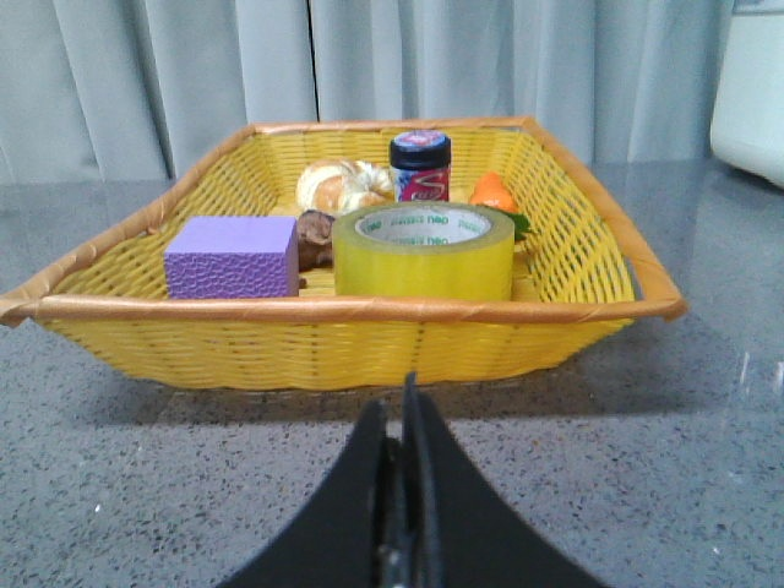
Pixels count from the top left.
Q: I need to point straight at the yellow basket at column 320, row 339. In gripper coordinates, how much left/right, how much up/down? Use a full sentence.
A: The alignment correction needed for the yellow basket at column 320, row 339 in gripper coordinates is 3.4 cm to the left and 4.7 cm down.
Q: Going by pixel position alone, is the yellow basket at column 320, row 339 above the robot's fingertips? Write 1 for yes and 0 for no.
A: 1.
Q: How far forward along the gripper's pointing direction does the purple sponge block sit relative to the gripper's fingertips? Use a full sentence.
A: Along the gripper's pointing direction, the purple sponge block lies ahead of the fingertips by 18.7 cm.
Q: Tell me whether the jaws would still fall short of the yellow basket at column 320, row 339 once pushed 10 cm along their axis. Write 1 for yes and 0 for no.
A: 1
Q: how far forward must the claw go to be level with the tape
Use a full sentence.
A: The along-axis distance from the fingertips to the tape works out to 20.6 cm.
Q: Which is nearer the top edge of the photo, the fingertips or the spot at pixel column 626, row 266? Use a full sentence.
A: The spot at pixel column 626, row 266 is nearer the top of the photo than the fingertips.
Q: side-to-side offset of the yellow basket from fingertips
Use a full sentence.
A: The left/right displacement of the yellow basket relative to the tool tip is 3.4 cm to the left.
